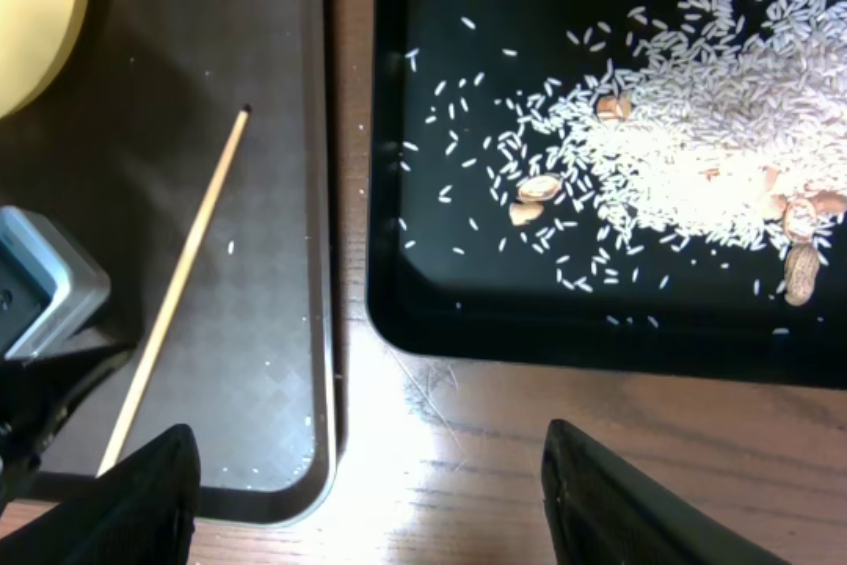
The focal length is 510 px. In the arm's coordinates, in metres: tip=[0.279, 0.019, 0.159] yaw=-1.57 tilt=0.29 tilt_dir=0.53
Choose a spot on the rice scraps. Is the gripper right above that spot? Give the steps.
Rice scraps: at (711, 142)
Where the gripper would land: (412, 291)
Error right in the image ≈ 0.130 m
Error up in the image ≈ 0.073 m
Image right, in the arm's axes = (cos(yaw), sin(yaw)) = (cos(-1.57), sin(-1.57)) = (0.001, -1.000)
Image up, in the arm's axes = (-sin(yaw), cos(yaw)) = (1.000, 0.001)
Move = error right · image right + error up · image up = 0.130 · (0.001, -1.000) + 0.073 · (1.000, 0.001) = (0.073, -0.130) m
Target = tip + move = (0.279, 0.019) + (0.073, -0.130) = (0.352, -0.111) m
Distance to move = √(0.073² + (-0.130)²) = 0.149 m
Lined up (within 0.02 m)? 0.149 ≥ 0.02, so no
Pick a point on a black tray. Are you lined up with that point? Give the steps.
Black tray: at (570, 322)
Where the gripper would land: (412, 291)
Error right in the image ≈ 0.078 m
Error up in the image ≈ -0.013 m
Image right, in the arm's axes = (cos(yaw), sin(yaw)) = (cos(-1.57), sin(-1.57)) = (0.001, -1.000)
Image up, in the arm's axes = (-sin(yaw), cos(yaw)) = (1.000, 0.001)
Move = error right · image right + error up · image up = 0.078 · (0.001, -1.000) + (-0.013) · (1.000, 0.001) = (-0.013, -0.078) m
Target = tip + move = (0.279, 0.019) + (-0.013, -0.078) = (0.266, -0.059) m
Distance to move = √((-0.013)² + (-0.078)²) = 0.079 m
Lined up (within 0.02 m)? 0.079 ≥ 0.02, so no
